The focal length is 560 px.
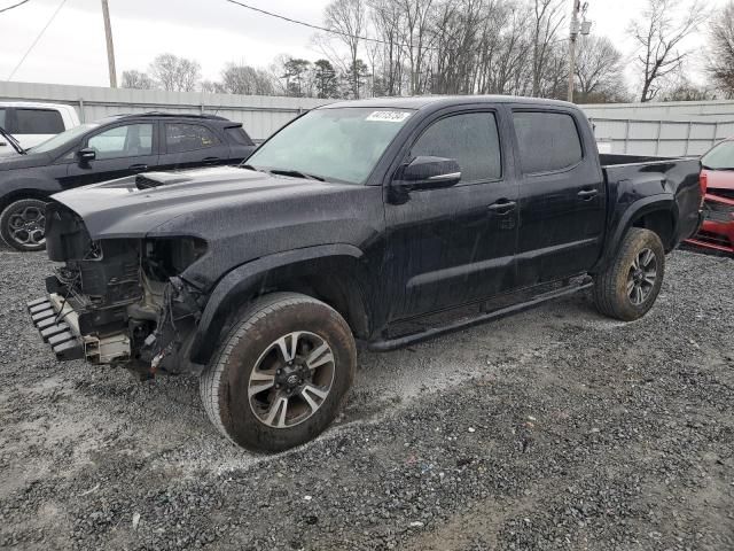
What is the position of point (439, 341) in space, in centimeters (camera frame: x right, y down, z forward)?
(60, 54, 459)

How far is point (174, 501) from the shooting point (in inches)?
103

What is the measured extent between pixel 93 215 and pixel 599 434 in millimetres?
2949

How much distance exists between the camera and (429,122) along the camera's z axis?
11.4ft

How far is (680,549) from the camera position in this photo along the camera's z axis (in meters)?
2.36

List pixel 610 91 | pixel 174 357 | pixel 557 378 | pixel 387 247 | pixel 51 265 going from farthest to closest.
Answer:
1. pixel 610 91
2. pixel 51 265
3. pixel 557 378
4. pixel 387 247
5. pixel 174 357

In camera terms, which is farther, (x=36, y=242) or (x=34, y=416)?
(x=36, y=242)

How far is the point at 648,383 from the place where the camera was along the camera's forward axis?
387 centimetres

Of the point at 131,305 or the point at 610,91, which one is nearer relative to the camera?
the point at 131,305

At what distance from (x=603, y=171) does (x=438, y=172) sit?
2057mm

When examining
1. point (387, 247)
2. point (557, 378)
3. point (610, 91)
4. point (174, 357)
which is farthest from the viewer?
point (610, 91)

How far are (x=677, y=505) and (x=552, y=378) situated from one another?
1389 millimetres

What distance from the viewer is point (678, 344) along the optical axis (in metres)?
4.55

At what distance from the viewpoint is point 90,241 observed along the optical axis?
300 cm

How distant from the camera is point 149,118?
7707mm

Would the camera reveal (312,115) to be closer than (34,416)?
No

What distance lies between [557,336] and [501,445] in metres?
1.91

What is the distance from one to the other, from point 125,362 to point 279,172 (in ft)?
4.95

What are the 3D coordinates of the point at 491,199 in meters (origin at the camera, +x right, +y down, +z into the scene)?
(0.81, -0.50, 3.67)

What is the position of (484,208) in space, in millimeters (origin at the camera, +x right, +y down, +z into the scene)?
(758, -433, 3627)

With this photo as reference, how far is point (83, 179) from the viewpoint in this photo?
7.29 m

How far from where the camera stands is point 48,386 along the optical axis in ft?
12.1

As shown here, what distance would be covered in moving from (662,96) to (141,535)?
5847 cm
